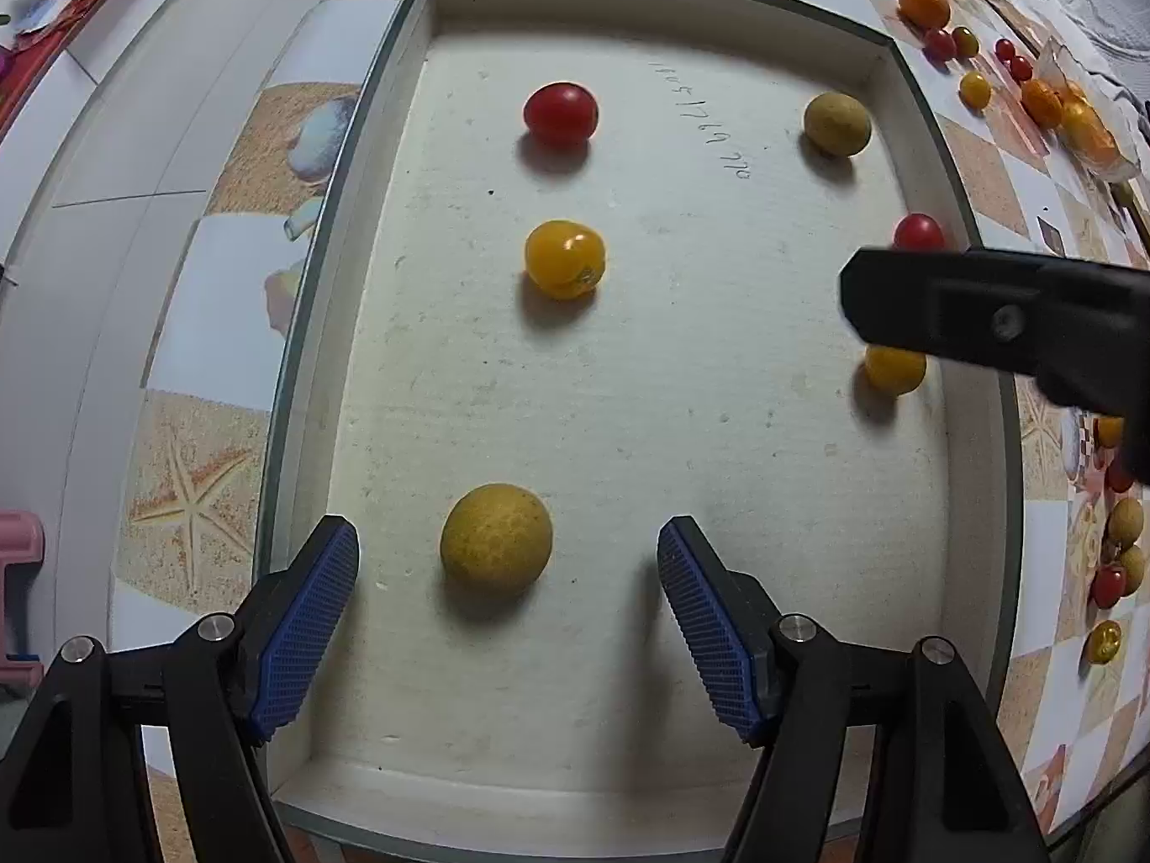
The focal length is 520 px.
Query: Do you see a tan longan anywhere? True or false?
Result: True.
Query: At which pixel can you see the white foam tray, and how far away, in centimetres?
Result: (367, 166), 14cm
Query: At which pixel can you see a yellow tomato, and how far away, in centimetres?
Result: (565, 260), 13cm
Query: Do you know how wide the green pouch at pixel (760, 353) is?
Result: There isn't a green pouch in this view.
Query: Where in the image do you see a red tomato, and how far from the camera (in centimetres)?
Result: (561, 113), 14cm
